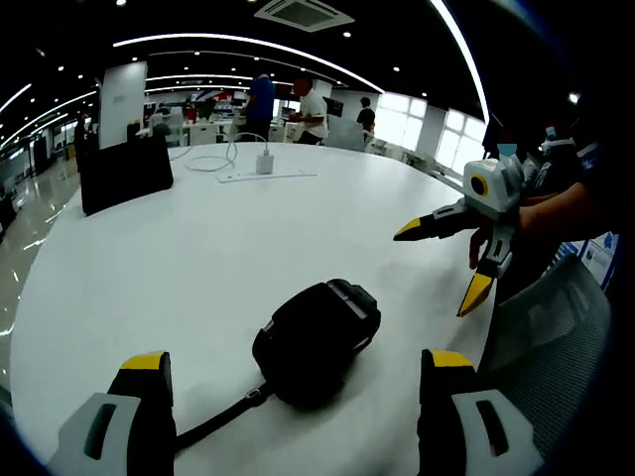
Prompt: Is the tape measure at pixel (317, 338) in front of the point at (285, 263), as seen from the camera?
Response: yes

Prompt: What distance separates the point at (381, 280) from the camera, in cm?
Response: 27 centimetres

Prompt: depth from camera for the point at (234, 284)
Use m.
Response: 0.22 metres

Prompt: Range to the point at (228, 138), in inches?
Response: 111 inches

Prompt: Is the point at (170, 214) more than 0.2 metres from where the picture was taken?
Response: yes

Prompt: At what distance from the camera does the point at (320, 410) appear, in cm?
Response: 13 centimetres

